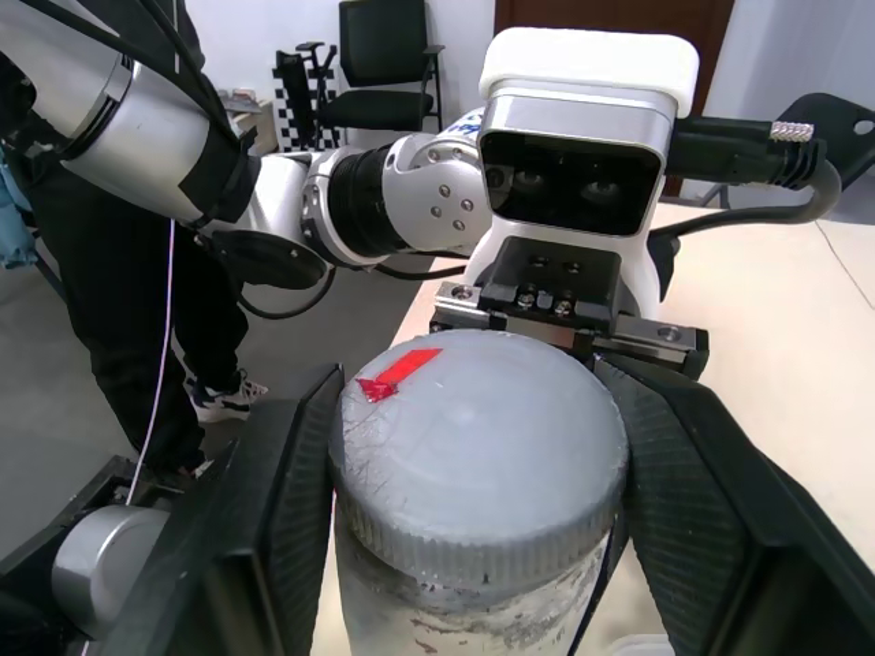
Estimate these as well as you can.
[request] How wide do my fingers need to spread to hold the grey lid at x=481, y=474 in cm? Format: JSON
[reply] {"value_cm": 4.4}
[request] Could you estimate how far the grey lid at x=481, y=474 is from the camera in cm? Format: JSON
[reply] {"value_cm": 7.5}
